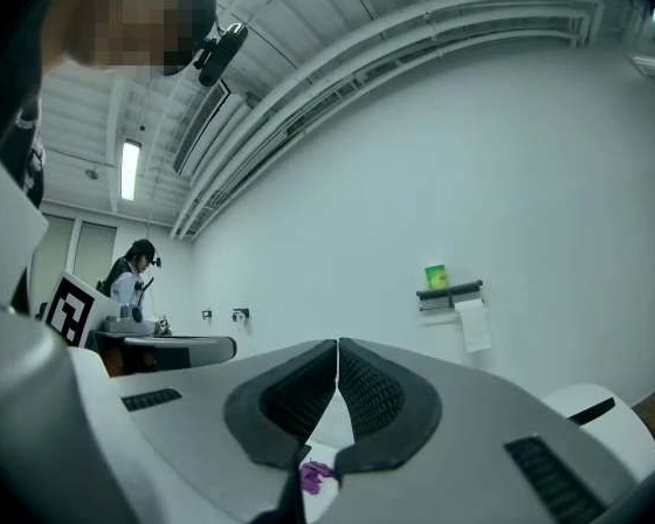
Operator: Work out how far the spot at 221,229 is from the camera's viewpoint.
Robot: 2383 mm
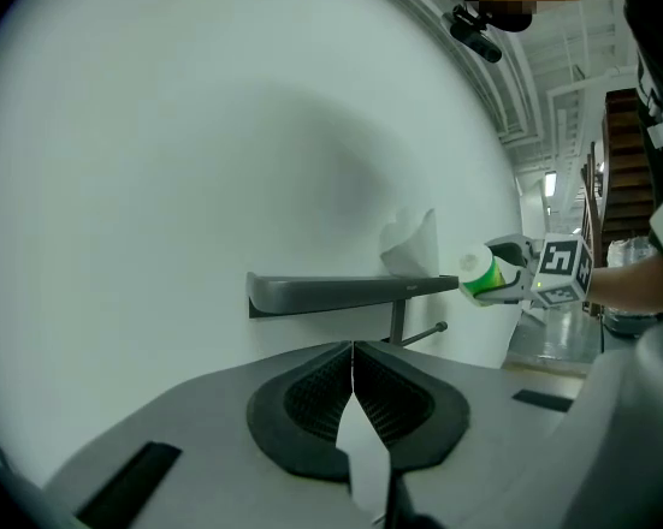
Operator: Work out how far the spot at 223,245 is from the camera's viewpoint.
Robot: 180 mm
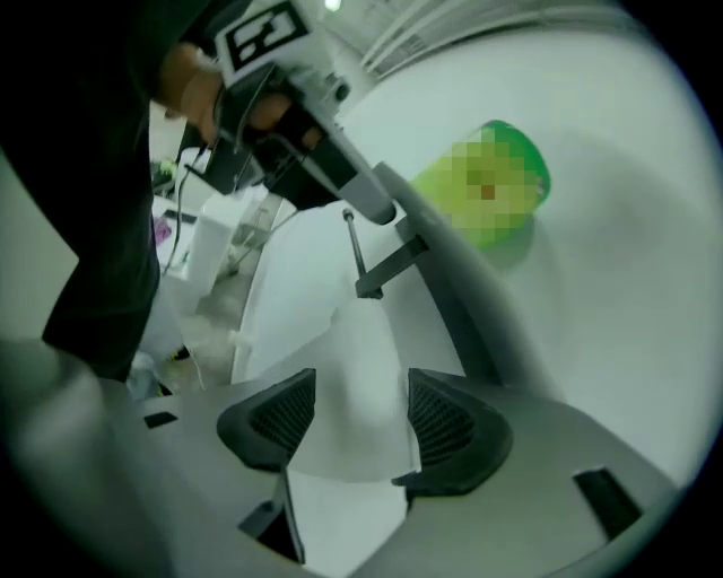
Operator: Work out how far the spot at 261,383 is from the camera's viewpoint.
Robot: 403 mm
